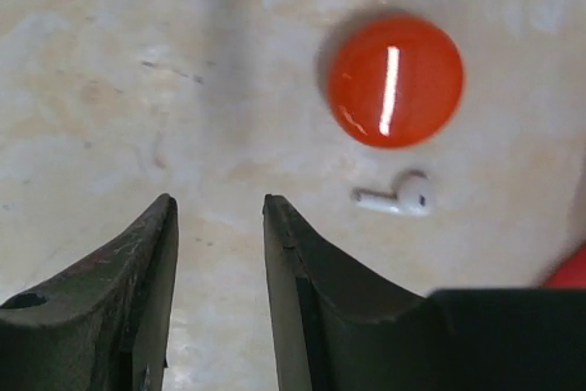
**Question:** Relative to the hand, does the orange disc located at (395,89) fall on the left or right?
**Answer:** right

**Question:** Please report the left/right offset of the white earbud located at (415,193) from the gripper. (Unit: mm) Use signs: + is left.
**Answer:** -80

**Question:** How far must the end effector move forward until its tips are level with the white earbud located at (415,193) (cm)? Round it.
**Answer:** 4

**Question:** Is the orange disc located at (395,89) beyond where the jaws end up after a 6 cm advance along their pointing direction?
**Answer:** No

